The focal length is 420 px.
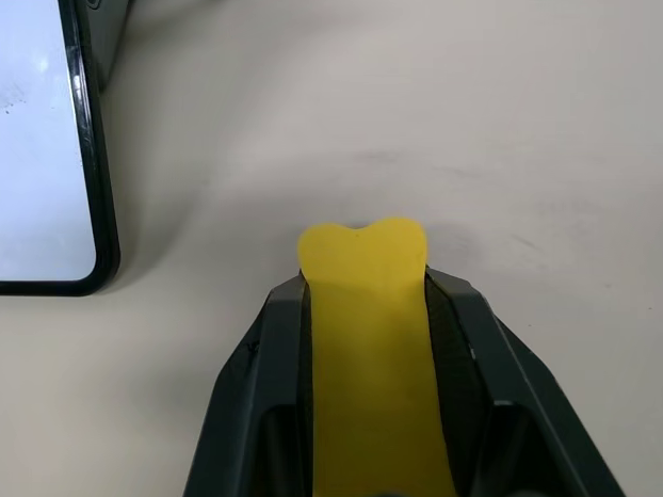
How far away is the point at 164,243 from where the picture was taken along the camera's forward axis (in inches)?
4.56

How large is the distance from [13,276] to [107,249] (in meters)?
0.026

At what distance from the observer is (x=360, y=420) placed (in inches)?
3.21

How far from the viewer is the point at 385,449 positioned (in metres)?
0.079

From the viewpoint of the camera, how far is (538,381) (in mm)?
64

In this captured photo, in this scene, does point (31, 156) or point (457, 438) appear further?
point (31, 156)

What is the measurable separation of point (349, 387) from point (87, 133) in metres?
0.083

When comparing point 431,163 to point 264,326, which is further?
point 431,163

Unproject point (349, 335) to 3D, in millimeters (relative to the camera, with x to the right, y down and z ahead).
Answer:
(4, 18, 88)

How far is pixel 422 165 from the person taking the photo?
12.1 centimetres

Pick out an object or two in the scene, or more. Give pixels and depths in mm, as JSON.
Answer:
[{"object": "eraser", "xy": [371, 348], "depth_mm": 87}]

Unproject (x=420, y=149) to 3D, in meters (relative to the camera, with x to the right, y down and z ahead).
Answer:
(0.026, -0.028, 0.122)

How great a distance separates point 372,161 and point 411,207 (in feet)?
0.057

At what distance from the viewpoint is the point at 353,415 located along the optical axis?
0.269ft

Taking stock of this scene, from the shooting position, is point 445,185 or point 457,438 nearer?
point 457,438

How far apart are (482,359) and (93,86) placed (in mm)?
102

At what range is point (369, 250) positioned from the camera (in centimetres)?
9.5

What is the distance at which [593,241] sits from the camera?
0.379 feet
